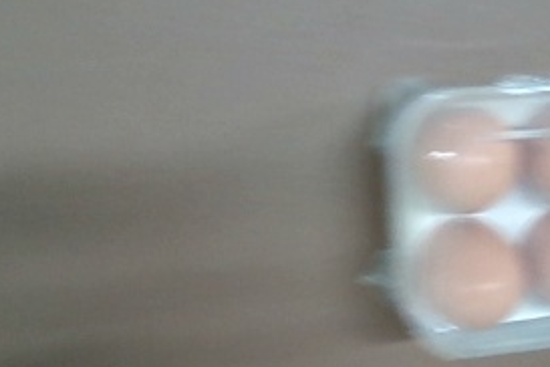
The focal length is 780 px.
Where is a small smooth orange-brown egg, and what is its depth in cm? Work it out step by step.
Position in the image: (468, 269)
Opposite edges: (431, 235), (509, 314)
Span in the image = √((509 − 431)² + (314 − 235)²) = 111 px
True span ≈ 4.2 cm
Distance = focal length × true span / span in the image = 780 × 4.2 / 111 = 29.5 cm
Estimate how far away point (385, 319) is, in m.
0.34
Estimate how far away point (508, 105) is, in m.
0.30
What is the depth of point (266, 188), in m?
0.32
